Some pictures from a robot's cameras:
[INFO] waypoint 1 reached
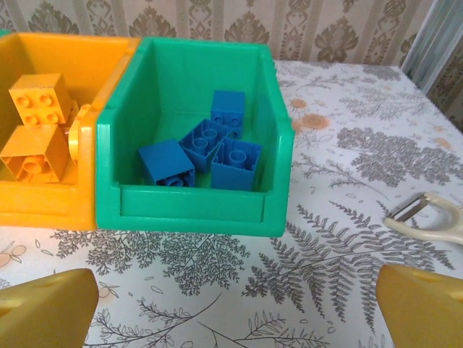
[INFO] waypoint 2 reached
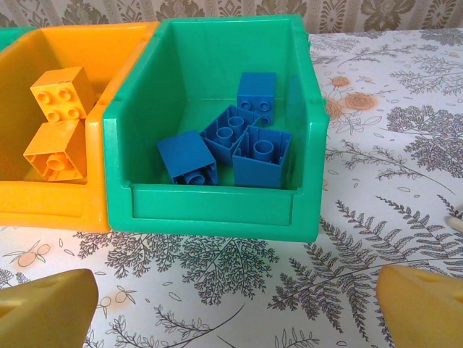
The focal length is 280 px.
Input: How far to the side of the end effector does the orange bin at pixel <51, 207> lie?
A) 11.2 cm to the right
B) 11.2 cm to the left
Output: B
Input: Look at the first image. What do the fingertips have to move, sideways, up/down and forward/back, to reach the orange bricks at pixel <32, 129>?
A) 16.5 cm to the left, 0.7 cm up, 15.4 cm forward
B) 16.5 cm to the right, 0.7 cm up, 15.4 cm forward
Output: A
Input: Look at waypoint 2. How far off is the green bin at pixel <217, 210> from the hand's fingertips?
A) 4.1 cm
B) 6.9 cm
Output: B
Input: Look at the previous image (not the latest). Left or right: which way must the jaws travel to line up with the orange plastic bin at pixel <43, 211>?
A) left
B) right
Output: A
